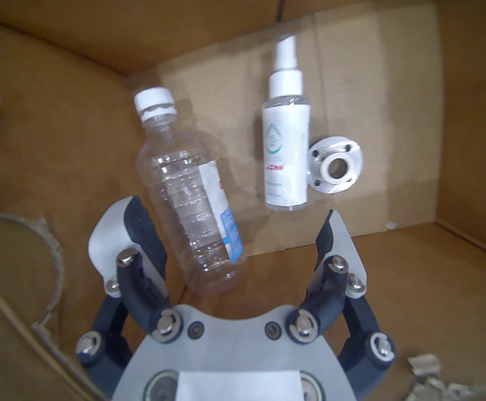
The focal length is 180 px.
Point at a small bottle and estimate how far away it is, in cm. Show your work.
Position in the image: (287, 110)
Edge pixels: (286, 37), (286, 210)
Span in the image = 210 − 37 = 173 px
Physical span ≈ 14.4 cm
Distance from the camera = focal length × physical span / span in the image = 180 × 14.4 / 173 = 15.0 cm
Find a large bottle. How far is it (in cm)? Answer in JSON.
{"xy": [176, 167], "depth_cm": 14.0}
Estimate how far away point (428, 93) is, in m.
0.154
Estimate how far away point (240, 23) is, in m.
0.138
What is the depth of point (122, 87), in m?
0.167
